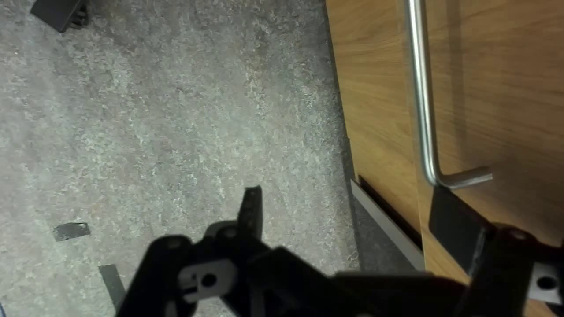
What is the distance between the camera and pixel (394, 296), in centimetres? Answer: 8.8cm.
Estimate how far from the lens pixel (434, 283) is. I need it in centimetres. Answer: 9.3cm.
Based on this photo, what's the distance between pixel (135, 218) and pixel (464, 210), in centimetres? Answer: 97.8cm.
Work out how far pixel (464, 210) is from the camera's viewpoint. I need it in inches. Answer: 5.2in.
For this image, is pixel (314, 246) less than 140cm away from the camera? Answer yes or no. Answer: Yes.
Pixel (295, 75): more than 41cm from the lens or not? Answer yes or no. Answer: Yes.
